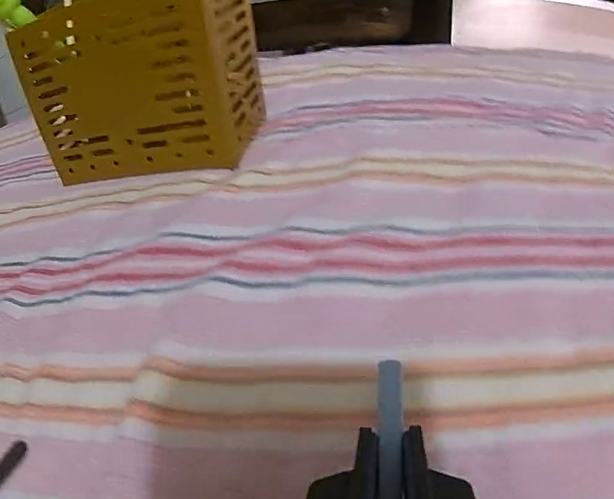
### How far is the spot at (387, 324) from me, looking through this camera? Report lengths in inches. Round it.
7

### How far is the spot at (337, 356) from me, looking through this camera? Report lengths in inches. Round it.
6

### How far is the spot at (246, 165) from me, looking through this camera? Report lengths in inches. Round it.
11

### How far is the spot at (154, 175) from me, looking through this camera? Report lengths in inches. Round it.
12

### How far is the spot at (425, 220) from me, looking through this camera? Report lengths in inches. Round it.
8

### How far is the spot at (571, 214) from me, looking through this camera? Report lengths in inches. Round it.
8

